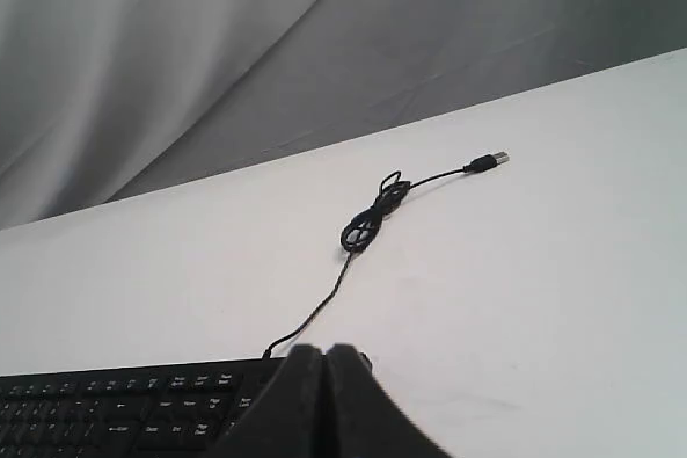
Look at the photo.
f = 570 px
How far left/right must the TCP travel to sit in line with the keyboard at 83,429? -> Left: 6.2 inches
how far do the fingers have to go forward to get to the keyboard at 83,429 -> 9.0 inches
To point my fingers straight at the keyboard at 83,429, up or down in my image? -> Down
